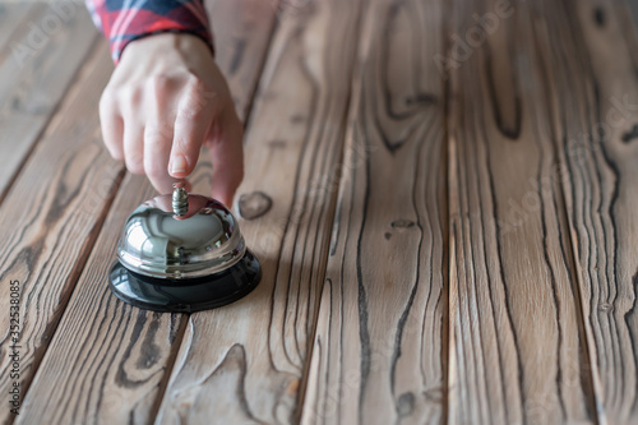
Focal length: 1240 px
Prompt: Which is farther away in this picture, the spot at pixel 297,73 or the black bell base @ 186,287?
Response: Farther: the spot at pixel 297,73

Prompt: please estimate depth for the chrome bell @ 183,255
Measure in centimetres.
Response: Maybe 69.1 centimetres.

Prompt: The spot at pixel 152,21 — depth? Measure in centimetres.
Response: 82.4 centimetres from the camera.

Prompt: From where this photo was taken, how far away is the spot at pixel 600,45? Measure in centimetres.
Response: That's 101.1 centimetres.

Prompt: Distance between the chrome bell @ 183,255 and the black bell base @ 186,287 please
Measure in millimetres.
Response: roughly 20 millimetres

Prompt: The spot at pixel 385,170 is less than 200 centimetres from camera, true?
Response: Yes.

